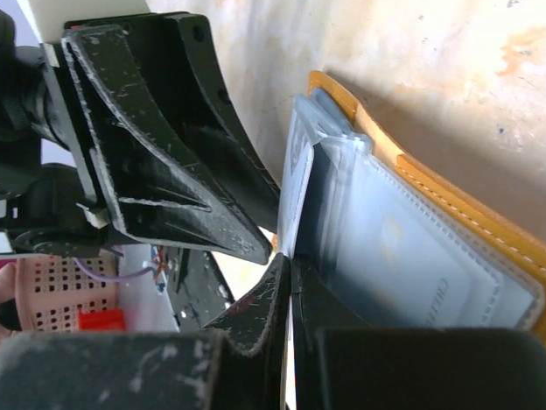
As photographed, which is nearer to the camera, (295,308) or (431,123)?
(295,308)

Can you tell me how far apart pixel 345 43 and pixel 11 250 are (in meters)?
0.363

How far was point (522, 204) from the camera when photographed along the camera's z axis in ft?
0.327

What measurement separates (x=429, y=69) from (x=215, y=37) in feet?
0.755

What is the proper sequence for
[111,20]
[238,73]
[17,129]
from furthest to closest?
[238,73] → [17,129] → [111,20]

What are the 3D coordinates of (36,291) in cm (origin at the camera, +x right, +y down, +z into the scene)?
(-45.9, 16.8, 76.8)

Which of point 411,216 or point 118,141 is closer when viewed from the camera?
point 411,216

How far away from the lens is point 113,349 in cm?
3.4

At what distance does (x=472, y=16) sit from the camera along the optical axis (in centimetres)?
11.2

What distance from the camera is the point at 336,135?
0.433 ft

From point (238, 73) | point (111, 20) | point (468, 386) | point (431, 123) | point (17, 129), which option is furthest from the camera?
point (238, 73)

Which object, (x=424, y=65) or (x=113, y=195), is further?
(x=113, y=195)

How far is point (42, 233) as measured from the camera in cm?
36.5

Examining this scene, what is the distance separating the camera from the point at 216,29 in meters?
0.310

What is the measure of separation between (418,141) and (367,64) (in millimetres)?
44

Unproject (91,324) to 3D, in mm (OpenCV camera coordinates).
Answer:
(-342, 226, 740)

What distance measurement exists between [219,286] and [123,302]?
0.543m

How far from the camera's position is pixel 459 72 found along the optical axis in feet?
0.382

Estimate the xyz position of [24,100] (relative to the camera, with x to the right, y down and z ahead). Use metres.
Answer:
(-0.141, -0.060, 0.226)

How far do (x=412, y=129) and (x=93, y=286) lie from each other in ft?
2.745

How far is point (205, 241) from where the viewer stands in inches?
7.53

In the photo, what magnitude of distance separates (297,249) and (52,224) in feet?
0.975

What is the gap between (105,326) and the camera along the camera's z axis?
74.4 cm
